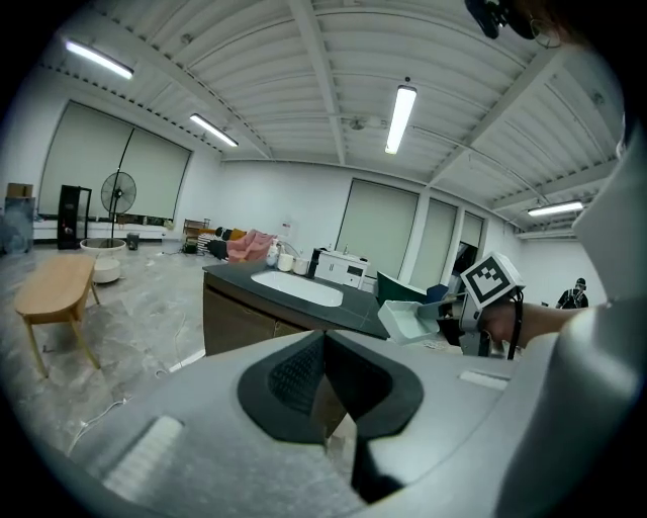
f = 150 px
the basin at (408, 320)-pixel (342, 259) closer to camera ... basin at (408, 320)
